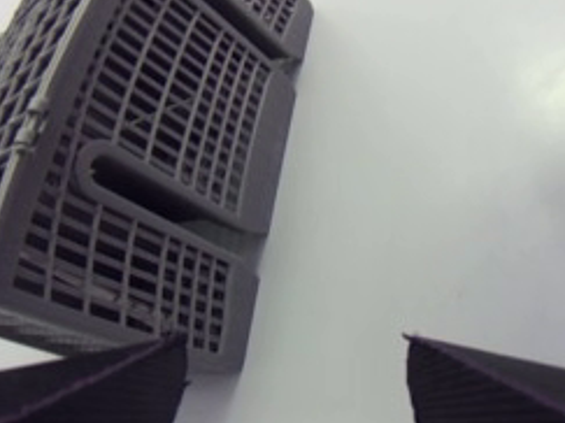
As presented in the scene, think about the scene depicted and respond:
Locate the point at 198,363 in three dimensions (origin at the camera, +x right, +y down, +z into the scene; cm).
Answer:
(-3.3, 6.0, 20.0)

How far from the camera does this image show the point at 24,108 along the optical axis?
0.551 ft

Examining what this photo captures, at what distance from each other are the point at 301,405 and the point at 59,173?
4.75 inches

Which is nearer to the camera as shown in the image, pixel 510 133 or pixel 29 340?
pixel 510 133

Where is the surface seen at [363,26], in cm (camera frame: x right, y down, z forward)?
(4.1, -9.4, 25.4)

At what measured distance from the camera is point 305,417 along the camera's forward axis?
187 millimetres

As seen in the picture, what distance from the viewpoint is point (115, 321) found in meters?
0.175

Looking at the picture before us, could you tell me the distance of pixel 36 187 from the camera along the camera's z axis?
5.99 inches

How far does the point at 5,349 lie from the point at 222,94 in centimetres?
29.8

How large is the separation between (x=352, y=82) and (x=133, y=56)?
105mm

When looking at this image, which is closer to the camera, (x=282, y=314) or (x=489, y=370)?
(x=489, y=370)

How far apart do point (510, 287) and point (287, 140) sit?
0.437 feet

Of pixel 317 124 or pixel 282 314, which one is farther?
pixel 317 124

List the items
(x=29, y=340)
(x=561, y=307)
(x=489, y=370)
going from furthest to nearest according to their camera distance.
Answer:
1. (x=29, y=340)
2. (x=561, y=307)
3. (x=489, y=370)

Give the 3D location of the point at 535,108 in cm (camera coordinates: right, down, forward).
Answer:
(9.3, -3.8, 17.6)

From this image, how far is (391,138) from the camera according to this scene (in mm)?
214

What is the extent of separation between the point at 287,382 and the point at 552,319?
10.3 centimetres

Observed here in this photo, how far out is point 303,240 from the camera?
8.78 inches

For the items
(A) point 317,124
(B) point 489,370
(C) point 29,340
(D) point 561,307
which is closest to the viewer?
(B) point 489,370

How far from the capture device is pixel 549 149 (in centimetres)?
16.7

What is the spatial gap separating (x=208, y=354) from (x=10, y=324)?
0.078m

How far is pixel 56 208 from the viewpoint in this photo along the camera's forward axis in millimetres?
159

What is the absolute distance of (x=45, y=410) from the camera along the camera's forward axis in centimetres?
5.6
